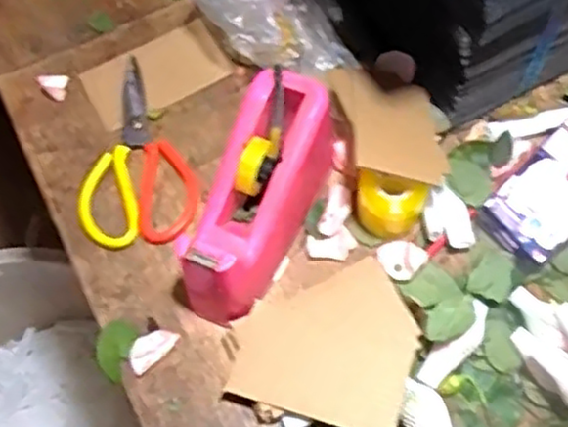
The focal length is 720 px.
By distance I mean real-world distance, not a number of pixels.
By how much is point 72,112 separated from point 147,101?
0.241 ft

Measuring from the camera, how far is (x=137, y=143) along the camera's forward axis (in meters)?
0.70

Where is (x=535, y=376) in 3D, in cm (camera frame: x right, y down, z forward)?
(20.6, 13.4, 58.6)

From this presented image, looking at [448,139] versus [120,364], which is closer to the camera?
[120,364]

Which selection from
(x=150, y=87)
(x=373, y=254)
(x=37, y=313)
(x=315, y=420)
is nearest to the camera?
(x=315, y=420)

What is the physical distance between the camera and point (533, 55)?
64.5 cm

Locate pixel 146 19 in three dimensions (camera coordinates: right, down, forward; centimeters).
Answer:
(-14.6, -20.6, 76.7)

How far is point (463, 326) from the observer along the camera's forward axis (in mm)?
581

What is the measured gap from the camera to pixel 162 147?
689 millimetres

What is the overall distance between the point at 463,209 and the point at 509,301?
0.296 feet

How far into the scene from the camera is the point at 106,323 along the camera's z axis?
63.7 cm

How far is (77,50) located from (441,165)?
391 mm

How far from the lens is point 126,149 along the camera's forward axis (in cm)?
69.5

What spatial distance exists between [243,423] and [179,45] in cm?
38.4

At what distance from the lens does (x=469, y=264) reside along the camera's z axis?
25.05 inches

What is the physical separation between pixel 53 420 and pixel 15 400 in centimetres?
7.2

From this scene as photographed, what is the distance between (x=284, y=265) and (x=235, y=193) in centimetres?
9.1

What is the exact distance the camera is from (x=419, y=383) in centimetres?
57.9

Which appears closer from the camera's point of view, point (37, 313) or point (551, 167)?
point (551, 167)

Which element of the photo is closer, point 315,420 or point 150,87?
point 315,420

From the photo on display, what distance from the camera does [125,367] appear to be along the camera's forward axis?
0.61 metres

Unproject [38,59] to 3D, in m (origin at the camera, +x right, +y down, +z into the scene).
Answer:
(-0.251, -0.158, 0.749)

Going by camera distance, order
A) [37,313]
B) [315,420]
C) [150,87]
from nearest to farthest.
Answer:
[315,420] → [150,87] → [37,313]
